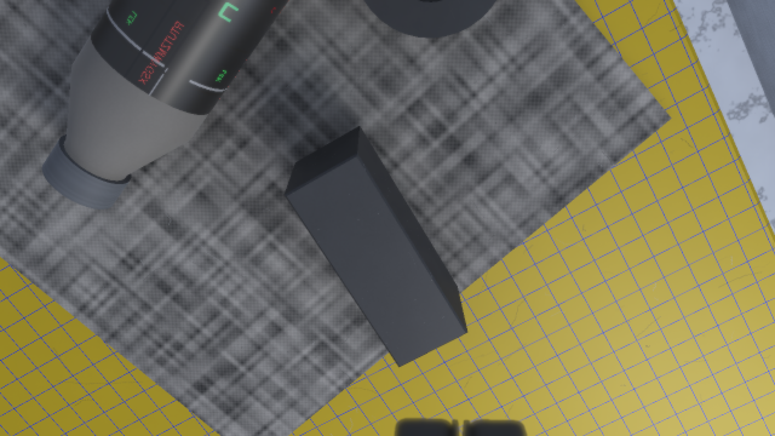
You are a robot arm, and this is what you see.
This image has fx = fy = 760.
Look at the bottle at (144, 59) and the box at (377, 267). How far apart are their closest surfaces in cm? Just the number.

4

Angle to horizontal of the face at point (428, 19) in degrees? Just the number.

0

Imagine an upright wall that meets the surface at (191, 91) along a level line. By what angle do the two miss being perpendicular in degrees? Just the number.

42

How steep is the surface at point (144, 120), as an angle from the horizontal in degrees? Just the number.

22

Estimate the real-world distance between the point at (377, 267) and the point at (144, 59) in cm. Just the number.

11

